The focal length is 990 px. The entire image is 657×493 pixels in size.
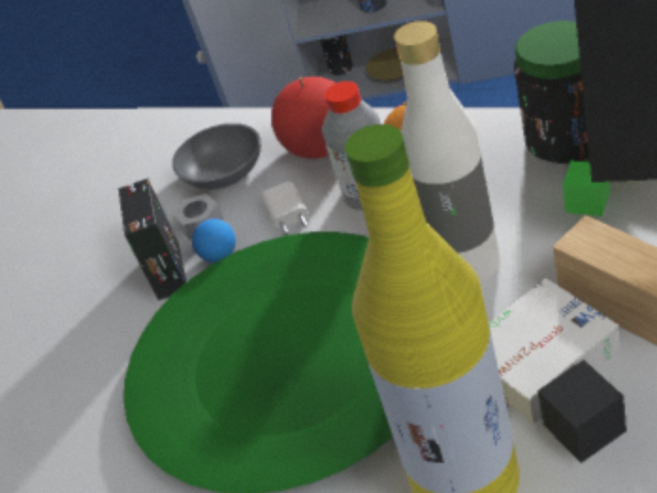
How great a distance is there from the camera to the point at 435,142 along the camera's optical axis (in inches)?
28.63

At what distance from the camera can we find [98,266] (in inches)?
37.89

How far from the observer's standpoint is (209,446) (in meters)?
0.759

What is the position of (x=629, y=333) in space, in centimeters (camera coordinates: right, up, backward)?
(22.9, -6.7, -74.7)

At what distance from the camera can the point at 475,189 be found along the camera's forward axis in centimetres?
76.2

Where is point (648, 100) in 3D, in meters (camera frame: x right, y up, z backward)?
(0.226, 0.103, -0.685)

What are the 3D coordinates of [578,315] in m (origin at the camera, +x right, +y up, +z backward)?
(0.187, -0.051, -0.735)

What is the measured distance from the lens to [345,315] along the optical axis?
2.723ft

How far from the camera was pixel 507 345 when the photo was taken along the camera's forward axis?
0.732 m

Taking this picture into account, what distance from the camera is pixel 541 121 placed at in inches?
34.38

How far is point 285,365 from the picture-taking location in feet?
2.645

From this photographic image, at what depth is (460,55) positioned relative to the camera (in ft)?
7.832
